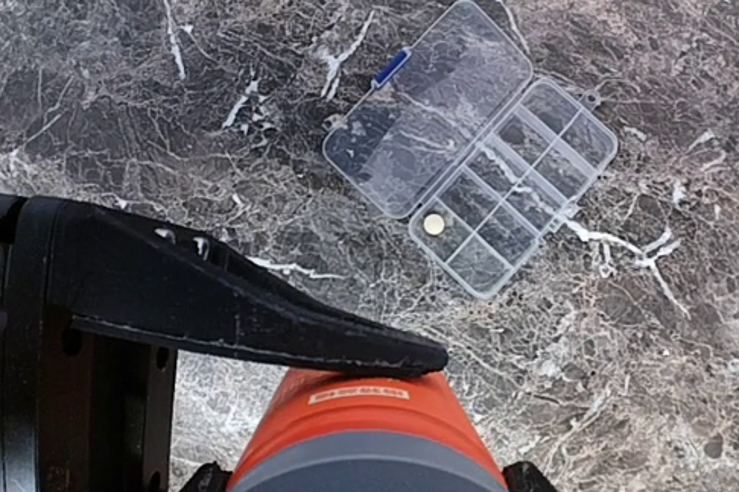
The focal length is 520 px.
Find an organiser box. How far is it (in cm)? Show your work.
Location: (561, 143)
Edges: (390, 73), (556, 225)
Apparent size = sqrt((556 - 390)^2 + (225 - 73)^2) = 225 px
Actual size: about 14.1 cm
Depth = focal length * actual size / apparent size = 520 * 14.1 / 225 = 32.6 cm
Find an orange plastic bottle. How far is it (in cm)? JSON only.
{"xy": [348, 427], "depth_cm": 7.1}
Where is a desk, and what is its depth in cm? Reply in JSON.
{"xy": [120, 59], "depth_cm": 36.7}
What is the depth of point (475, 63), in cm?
31.7
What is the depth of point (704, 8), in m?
0.292
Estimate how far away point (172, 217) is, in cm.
34.5
